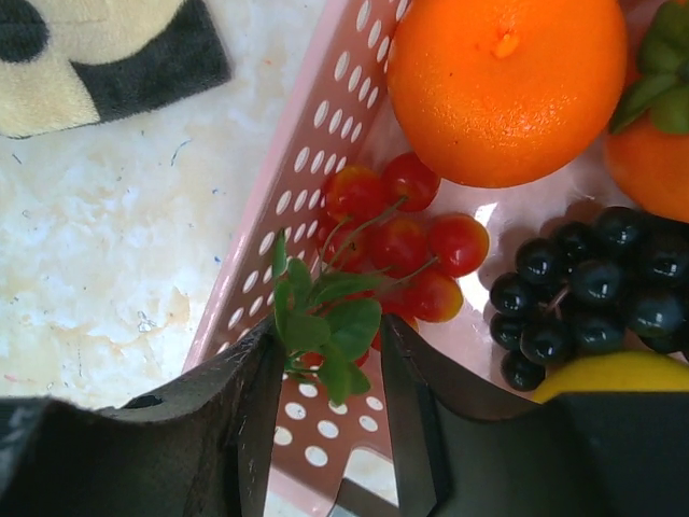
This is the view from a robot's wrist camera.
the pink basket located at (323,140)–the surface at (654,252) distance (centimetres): 12.1
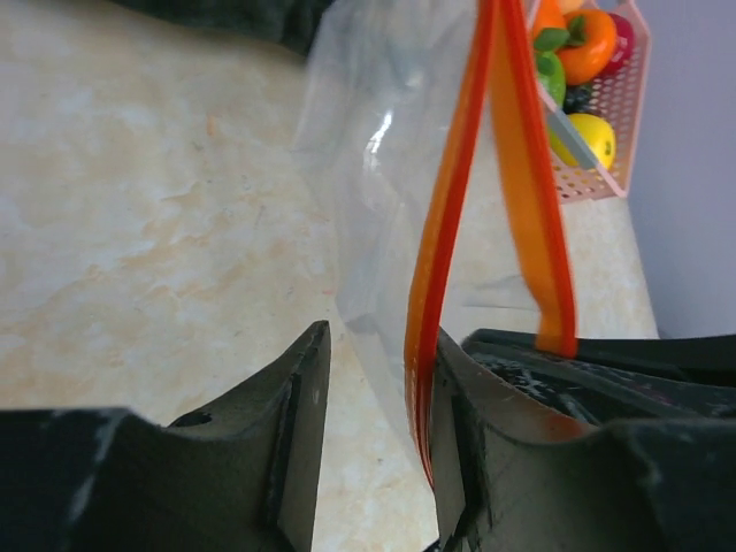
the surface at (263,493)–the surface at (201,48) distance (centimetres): 31.8
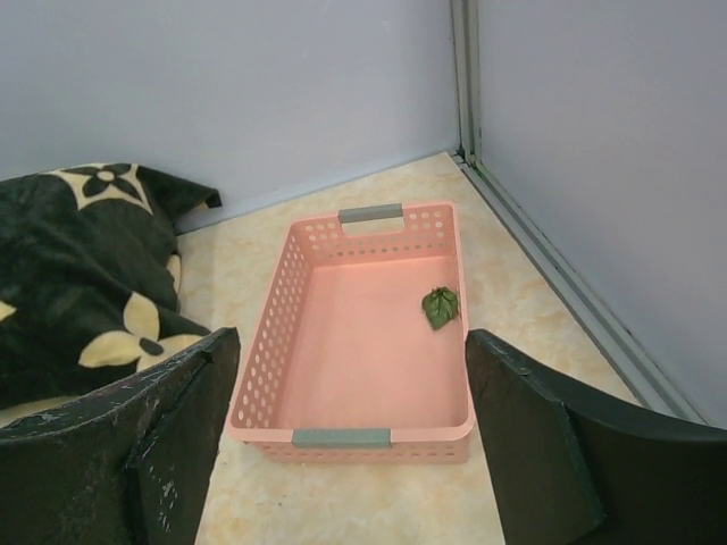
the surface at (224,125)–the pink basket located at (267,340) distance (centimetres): 38.7
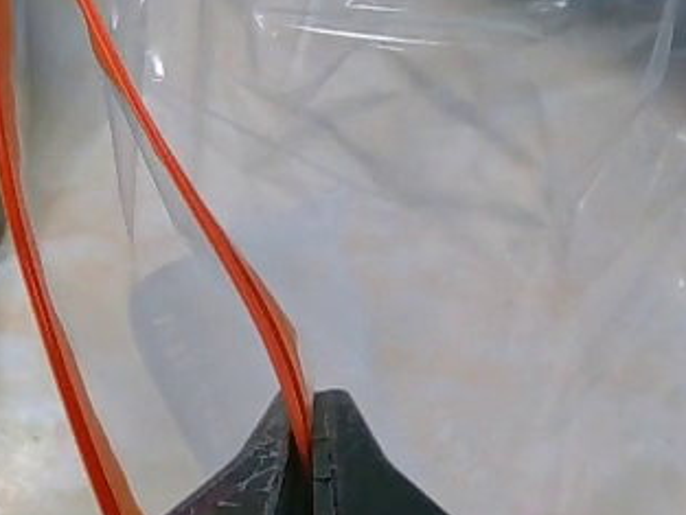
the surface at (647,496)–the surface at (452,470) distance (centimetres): 6.7
